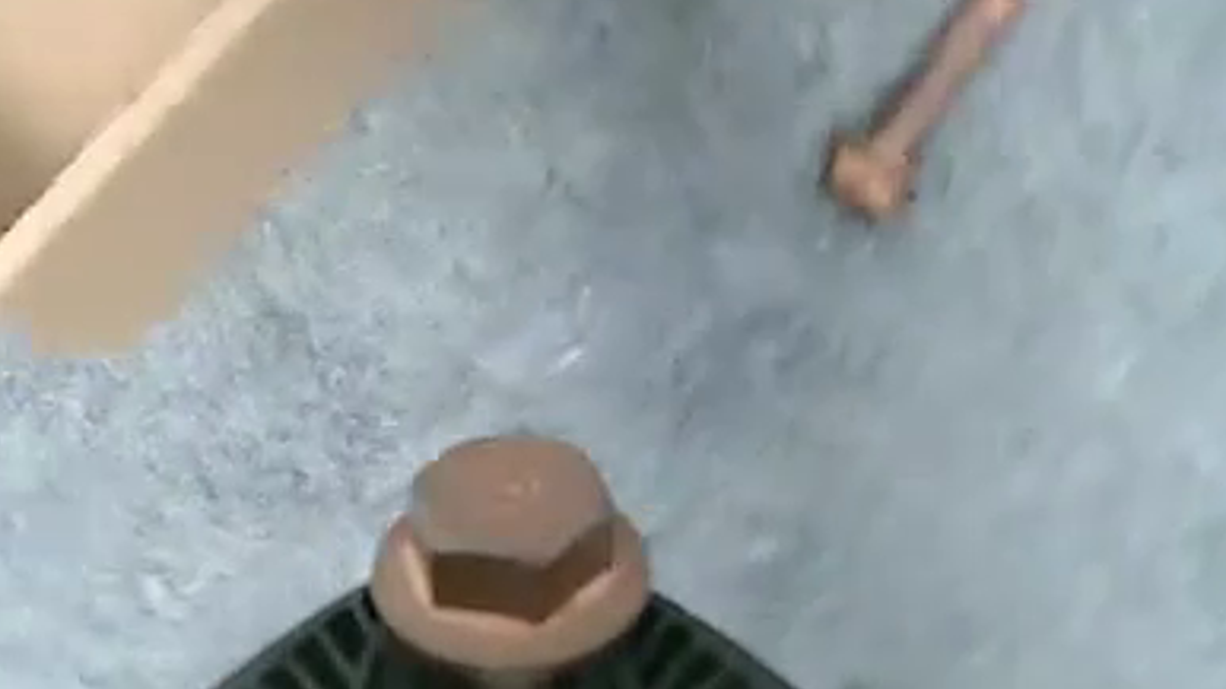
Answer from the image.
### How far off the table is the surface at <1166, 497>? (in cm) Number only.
0.0

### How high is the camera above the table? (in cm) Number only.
29.3

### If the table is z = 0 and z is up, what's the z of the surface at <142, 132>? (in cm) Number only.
6.7

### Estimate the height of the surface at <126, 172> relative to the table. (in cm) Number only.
6.3

